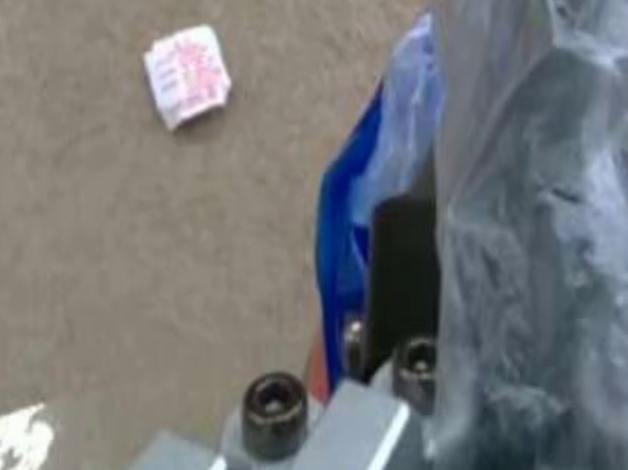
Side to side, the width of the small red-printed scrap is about 0.048 m.
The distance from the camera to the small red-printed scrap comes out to 0.465 m.
